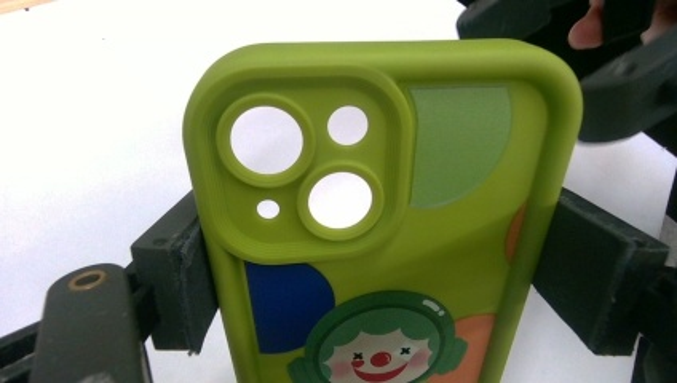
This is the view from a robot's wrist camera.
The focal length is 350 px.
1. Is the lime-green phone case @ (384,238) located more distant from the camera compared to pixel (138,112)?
No
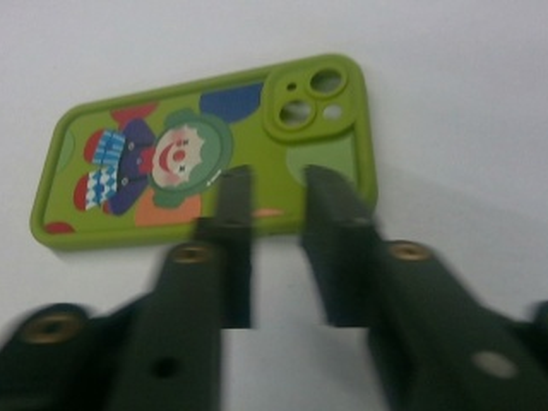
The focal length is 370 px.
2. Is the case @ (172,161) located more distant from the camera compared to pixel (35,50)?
No
